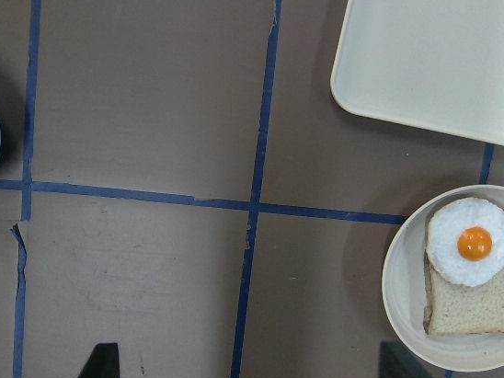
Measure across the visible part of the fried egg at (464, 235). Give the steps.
Actual size ≈ 8.9 cm
Edges: (464, 199), (464, 284)
Apparent size = 284 − 199 = 85 px
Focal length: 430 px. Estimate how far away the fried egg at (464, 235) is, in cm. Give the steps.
Depth = focal length × actual size ÷ apparent size = 430 × 8.9 ÷ 85 = 45.0 cm
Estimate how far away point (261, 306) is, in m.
0.47
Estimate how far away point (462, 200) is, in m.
0.43
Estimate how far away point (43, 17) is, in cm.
42.8
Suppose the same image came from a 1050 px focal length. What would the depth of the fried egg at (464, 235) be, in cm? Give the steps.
Depth = focal length × actual size ÷ apparent size = 1050 × 8.9 ÷ 85 = 109.9 cm
